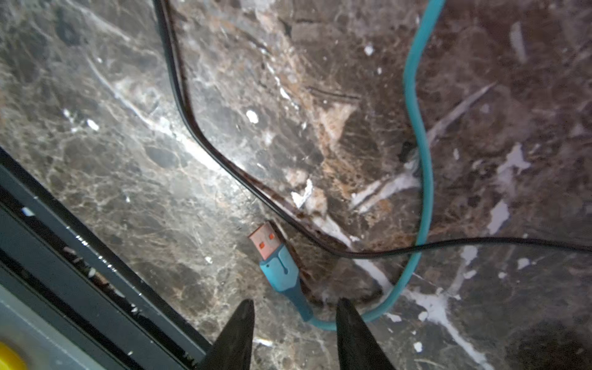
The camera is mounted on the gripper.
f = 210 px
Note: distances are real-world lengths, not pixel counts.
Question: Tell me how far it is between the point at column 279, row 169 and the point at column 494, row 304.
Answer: approx. 0.130 meters

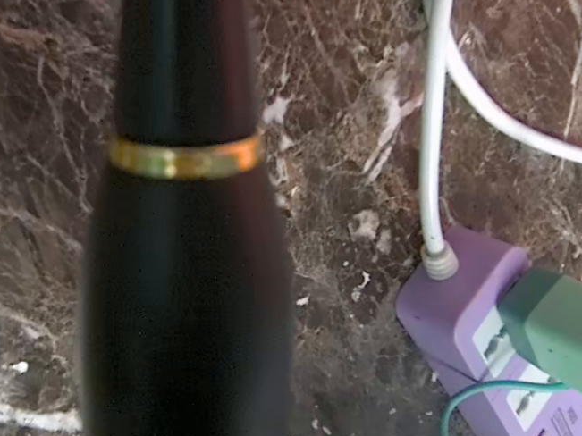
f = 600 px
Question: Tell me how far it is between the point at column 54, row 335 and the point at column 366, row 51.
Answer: approx. 0.147 meters

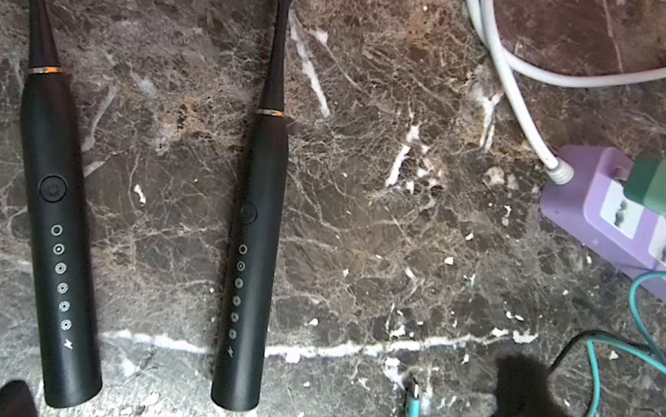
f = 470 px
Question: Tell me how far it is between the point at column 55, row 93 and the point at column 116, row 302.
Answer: approx. 0.098 meters

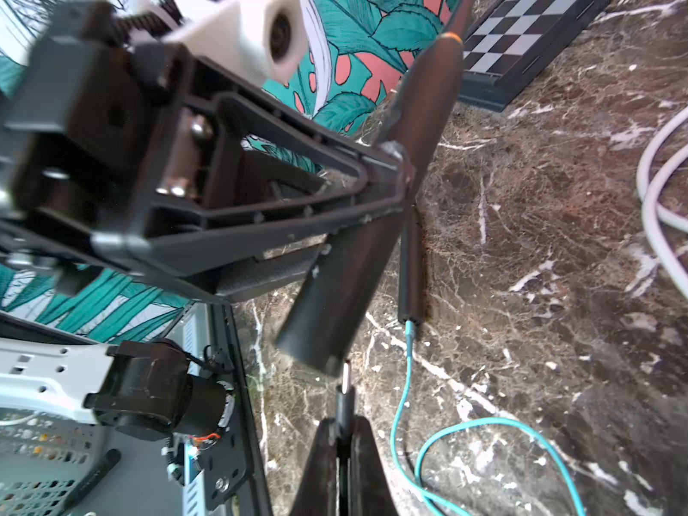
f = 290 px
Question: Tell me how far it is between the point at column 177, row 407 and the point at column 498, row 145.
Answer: approx. 0.457 meters

